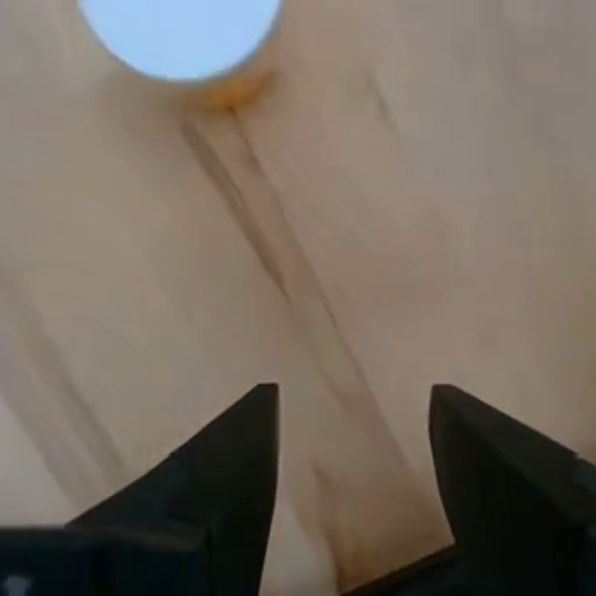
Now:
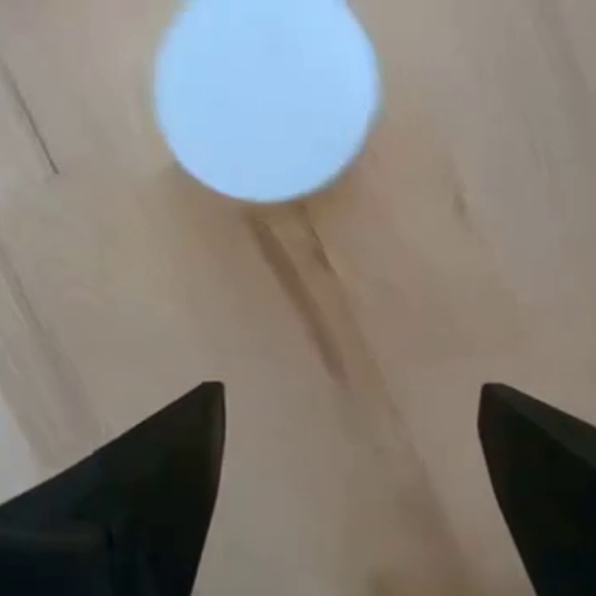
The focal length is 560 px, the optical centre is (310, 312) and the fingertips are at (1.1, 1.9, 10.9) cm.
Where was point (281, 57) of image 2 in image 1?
out of view
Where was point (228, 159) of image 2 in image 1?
[153, 35]
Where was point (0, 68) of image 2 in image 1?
out of view
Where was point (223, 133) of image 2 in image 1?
[141, 11]
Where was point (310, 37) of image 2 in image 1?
out of view
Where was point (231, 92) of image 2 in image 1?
out of view
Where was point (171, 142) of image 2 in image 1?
[96, 27]
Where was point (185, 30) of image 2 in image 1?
out of view
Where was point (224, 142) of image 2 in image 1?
[144, 19]
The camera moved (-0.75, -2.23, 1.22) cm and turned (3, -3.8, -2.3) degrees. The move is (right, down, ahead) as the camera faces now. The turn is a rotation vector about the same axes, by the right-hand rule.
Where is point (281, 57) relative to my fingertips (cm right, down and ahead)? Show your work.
Match in image 1: out of view, so can't triangulate
Depth: about 10.6 cm
Right of the camera = (x - centre x) * depth / focal length = (281 - 310) * 10.6 / 560 = -0.5 cm
Down from the camera = (y - centre y) * depth / focal length = (57 - 312) * 10.6 / 560 = -4.8 cm
From the fingertips = (right, down, depth) - fingertips = (-0.5, -4.8, 10.6) - (1.1, 1.9, 10.9) = (-1.6, -6.7, -0.3) cm
Between the fingers? no
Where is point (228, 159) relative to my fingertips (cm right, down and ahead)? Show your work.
Match in image 1: (153, 35)
Lens distortion: small
Corrected for the turn = (153, 35) rotated by (-3, 3.8, 2.3) degrees = (206, 69)
Disparity in y = 69 - 159 = -90 px
Pixels from centre = 69 - 312 = -243 px
Depth = (focal length * move down - pixels from centre * move ahead) / disparity = (560 * (-2.23) - (-243) * 1.22) / (-90) = (-1248.8 - (-296.46)) / (-90) = -952.34 / (-90) = 10.6 cm
Right of the camera = (x - centre x) * depth / focal length = (228 - 310) * 10.6 / 560 = -1.6 cm
Down from the camera = (y - centre y) * depth / focal length = (159 - 312) * 10.6 / 560 = -2.9 cm
From the fingertips = (right, down, depth) - fingertips = (-1.6, -2.9, 10.6) - (1.1, 1.9, 10.9) = (-2.7, -4.8, -0.3) cm
Between the fingers? no
